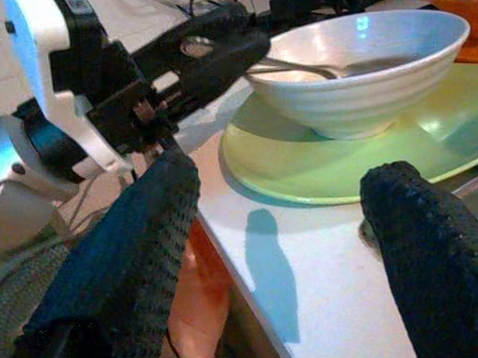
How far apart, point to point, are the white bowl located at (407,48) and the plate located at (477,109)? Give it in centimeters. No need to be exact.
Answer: They're about 7 cm apart.
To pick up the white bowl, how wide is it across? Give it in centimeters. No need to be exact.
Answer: Maybe 12 cm.
